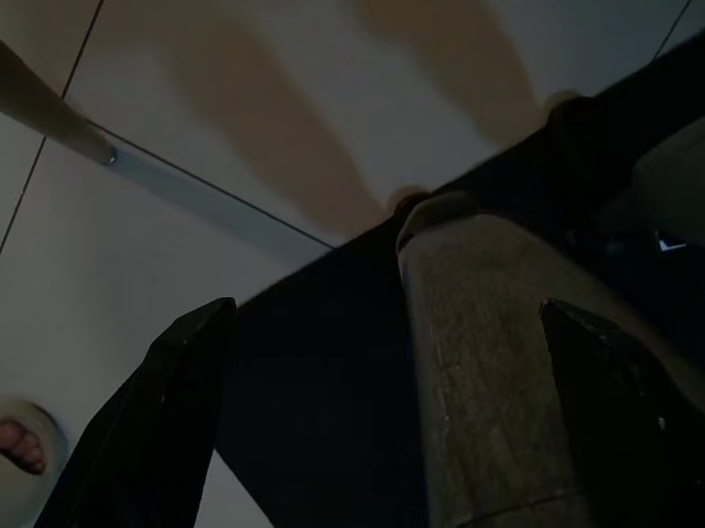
What's the z-distance of point (519,63) from the camera (cm)? -> The depth is 55.3 centimetres.
Is point (173,163) less than 90 centimetres away from where the picture was taken? Yes or no? -> Yes.
please estimate depth for point (331,124)
(in cm) -> About 55.7 centimetres.
i need the depth for point (45,166)
(in cm) -> Roughly 54.3 centimetres.
